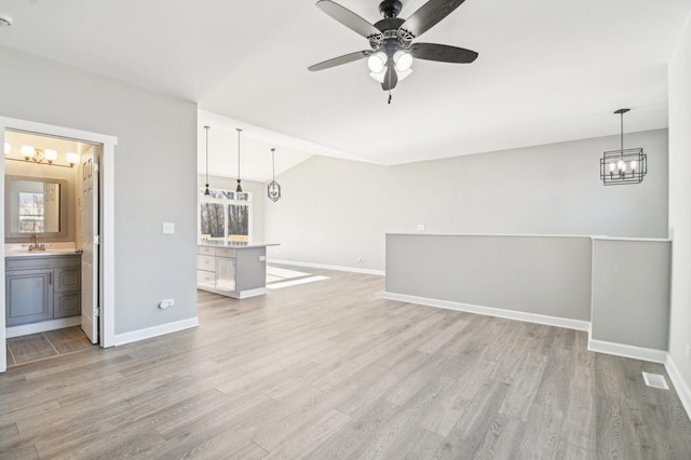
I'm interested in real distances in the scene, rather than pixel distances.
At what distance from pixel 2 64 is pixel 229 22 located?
2024 millimetres

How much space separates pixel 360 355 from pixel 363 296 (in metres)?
2.63

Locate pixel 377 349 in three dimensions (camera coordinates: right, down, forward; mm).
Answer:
(325, 1218, 3307)

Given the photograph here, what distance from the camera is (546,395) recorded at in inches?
95.7

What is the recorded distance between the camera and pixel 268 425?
6.70 feet

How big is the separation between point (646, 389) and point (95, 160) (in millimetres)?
5387

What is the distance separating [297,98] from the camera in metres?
3.99

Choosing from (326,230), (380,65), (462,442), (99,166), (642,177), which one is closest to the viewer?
(462,442)

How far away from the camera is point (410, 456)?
1782 millimetres

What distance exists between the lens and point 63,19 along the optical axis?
96.0 inches

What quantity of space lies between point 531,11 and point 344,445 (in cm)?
322

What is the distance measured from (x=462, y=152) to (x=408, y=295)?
11.2ft

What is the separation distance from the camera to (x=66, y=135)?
308 cm

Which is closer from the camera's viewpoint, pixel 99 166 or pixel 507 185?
pixel 99 166

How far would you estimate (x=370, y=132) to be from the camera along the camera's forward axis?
213 inches

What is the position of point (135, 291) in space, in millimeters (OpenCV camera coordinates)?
(-2304, 669, 3553)

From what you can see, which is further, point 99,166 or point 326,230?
point 326,230

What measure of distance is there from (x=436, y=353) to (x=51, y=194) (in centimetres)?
525

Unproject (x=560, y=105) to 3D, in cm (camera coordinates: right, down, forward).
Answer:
(279, -161, 419)

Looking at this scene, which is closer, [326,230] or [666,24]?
[666,24]

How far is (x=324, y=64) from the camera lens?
2516 mm

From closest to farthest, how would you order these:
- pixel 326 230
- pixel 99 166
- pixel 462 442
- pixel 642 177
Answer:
pixel 462 442
pixel 99 166
pixel 642 177
pixel 326 230

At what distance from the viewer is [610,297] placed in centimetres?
330
